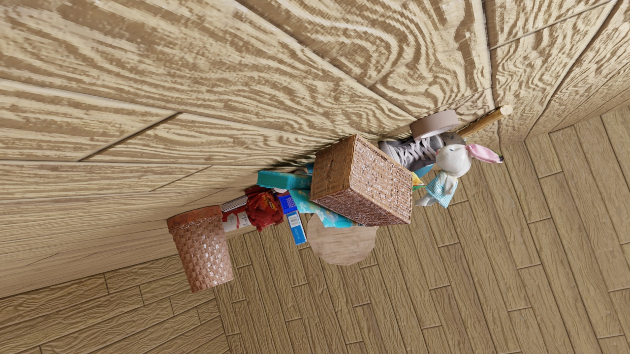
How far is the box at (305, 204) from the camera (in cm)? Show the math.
Endpoints: (268, 170), (353, 226)
Actual size ≈ 21.3 cm
Size in pixels = √((353 - 268)² + (226 - 170)²) = 102 px
Focal length ≈ 450 px
Depth = focal length · actual size / size in pixels = 450 · 21.3 / 102 = 94.0 cm
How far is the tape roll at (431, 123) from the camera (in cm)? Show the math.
Endpoints: (411, 131), (457, 116)
Actual size ≈ 9.8 cm
Size in pixels = √((457 - 411)² + (131 - 116)²) = 48 px
Depth = focal length · actual size / size in pixels = 450 · 9.8 / 48 = 91.9 cm
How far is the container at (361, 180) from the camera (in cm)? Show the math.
Endpoints: (311, 181), (412, 181)
Actual size ≈ 19.7 cm
Size in pixels = 412 - 311 = 101 px
Depth = focal length · actual size / size in pixels = 450 · 19.7 / 101 = 87.8 cm
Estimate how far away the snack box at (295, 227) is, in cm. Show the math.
Endpoints: (291, 212), (302, 243)
Actual size ≈ 9.4 cm
Size in pixels = √((302 - 291)² + (243 - 212)²) = 33 px
Depth = focal length · actual size / size in pixels = 450 · 9.4 / 33 = 128.2 cm
